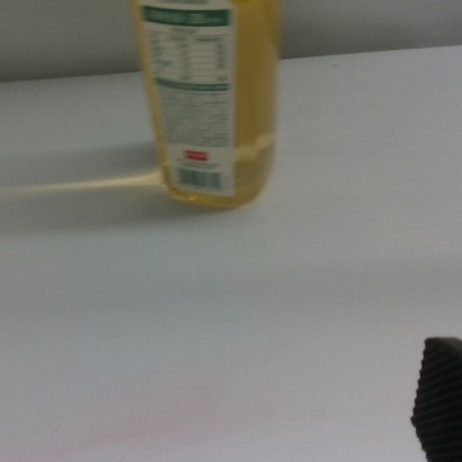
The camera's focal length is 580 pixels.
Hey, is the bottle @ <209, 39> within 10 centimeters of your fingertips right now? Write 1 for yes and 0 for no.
0
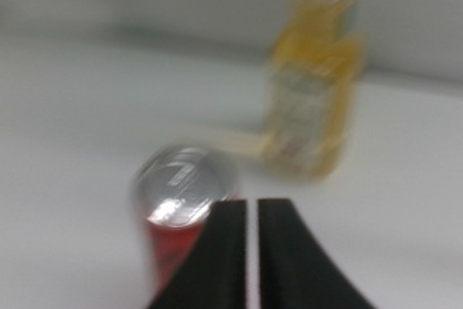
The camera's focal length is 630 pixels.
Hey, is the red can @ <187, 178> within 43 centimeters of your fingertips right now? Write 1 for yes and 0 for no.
1
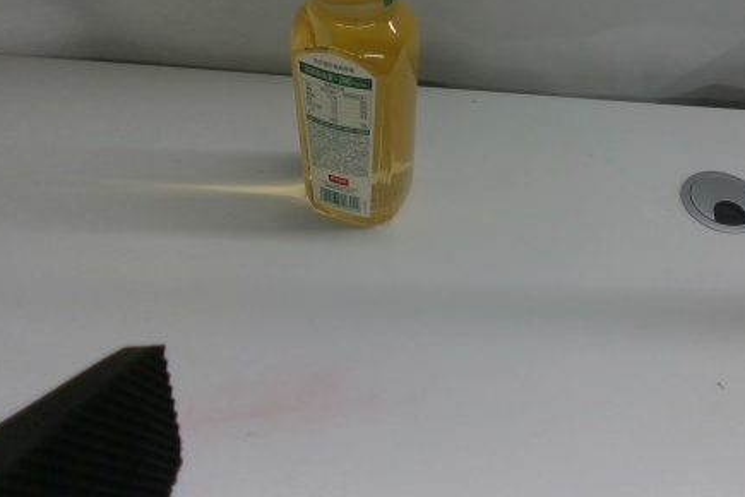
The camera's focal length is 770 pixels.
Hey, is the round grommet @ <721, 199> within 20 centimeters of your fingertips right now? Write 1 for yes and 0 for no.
0
